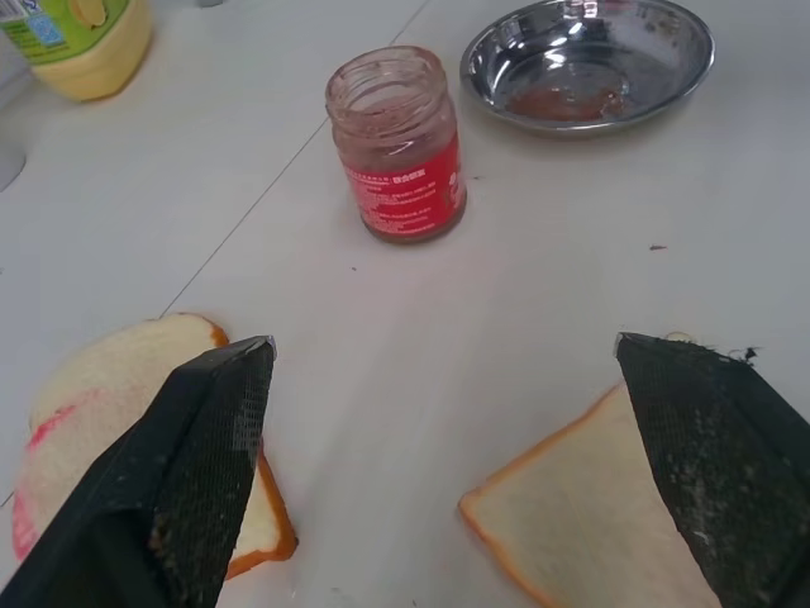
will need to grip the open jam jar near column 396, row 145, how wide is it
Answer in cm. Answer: 5.5 cm
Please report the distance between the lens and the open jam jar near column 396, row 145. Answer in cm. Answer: 20.9 cm
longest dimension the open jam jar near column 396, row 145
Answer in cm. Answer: 9.0 cm
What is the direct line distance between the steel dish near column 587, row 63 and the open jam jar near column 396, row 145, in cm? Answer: 18.3 cm
